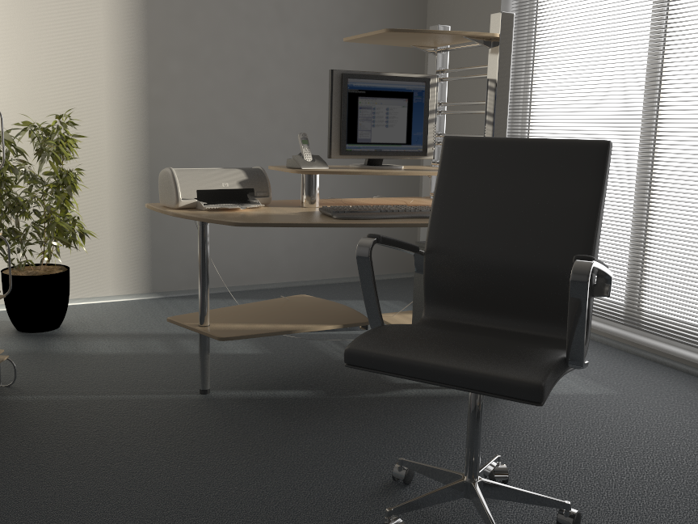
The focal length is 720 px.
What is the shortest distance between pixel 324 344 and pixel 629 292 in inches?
64.2

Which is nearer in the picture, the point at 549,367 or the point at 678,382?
the point at 549,367

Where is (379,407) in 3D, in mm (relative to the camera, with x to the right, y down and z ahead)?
(117, 564, 2785)

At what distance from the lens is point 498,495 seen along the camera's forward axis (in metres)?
1.98

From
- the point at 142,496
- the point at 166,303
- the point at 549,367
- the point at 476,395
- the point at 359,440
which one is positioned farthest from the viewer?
the point at 166,303

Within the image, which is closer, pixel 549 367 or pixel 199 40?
pixel 549 367

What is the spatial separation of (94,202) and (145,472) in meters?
2.38

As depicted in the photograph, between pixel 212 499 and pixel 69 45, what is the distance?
9.65 feet

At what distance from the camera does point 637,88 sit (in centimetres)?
371

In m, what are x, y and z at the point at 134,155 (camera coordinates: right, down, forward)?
(-1.28, -0.64, 4.25)

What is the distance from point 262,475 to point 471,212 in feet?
3.36

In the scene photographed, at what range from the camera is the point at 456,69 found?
338 cm

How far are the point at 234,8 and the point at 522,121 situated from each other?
1.90 metres

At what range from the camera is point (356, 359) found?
1.75 meters

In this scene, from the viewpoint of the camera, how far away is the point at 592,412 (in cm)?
281

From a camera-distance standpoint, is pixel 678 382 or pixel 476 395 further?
pixel 678 382

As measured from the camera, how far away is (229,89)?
14.6 ft

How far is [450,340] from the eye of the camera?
180 cm

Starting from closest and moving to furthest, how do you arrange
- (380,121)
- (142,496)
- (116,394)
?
(142,496)
(116,394)
(380,121)

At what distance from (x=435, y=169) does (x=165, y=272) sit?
201cm

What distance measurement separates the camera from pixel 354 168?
3151 mm

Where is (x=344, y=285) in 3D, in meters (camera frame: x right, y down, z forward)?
(-0.03, 0.16, 4.93)

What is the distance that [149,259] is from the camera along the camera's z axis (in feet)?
14.4
